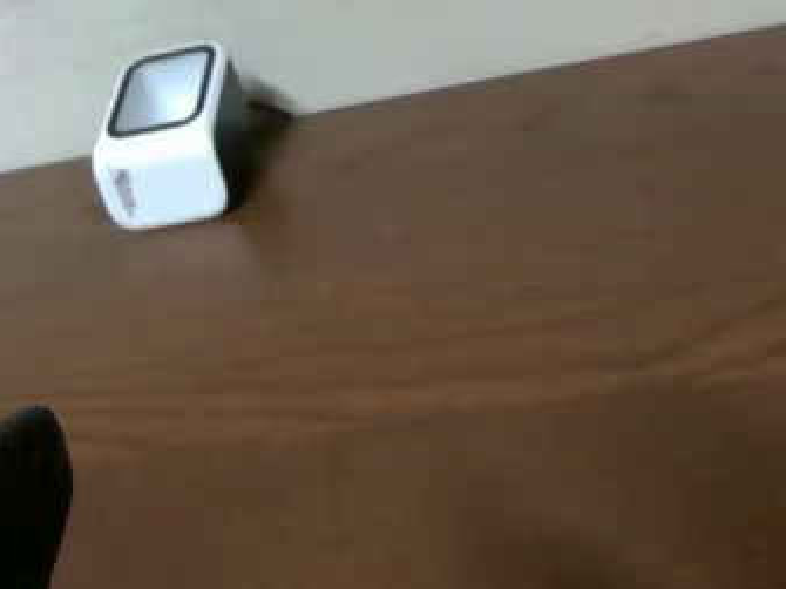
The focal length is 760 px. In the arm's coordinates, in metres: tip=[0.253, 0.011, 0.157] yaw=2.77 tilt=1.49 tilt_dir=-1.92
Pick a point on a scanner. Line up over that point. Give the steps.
Scanner: pixel (167, 139)
Where the gripper would land: below the image
Error right in the image ~ -0.204 m
Error up in the image ~ 0.371 m
Image right, in the arm's axes = (cos(yaw), sin(yaw)) = (cos(2.77), sin(2.77)) = (-0.932, 0.363)
Image up, in the arm's axes = (-sin(yaw), cos(yaw)) = (-0.363, -0.932)
Move = error right * image right + error up * image up = -0.204 * (-0.932, 0.363) + 0.371 * (-0.363, -0.932) = (0.055, -0.420) m
Goal = tip + move = (0.253, 0.011) + (0.055, -0.420) = (0.308, -0.409) m
Distance to move = sqrt(0.055**2 + (-0.420)**2) = 0.424 m
Lined up to begin with (within 0.02 m)? 0.424 >= 0.02, so no
